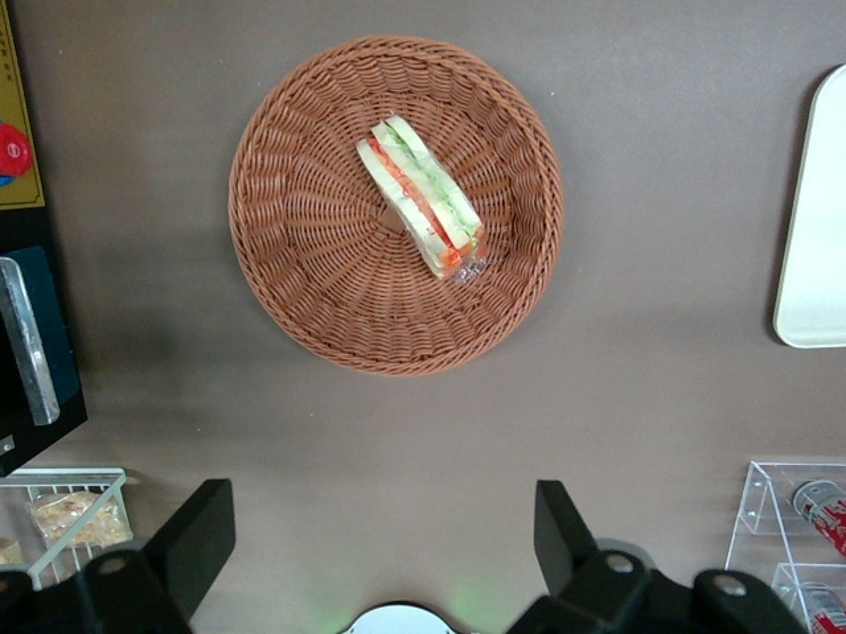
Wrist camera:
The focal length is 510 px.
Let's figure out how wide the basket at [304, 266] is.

It's about 29.1 centimeters across.

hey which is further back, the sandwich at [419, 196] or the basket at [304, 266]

Probably the basket.

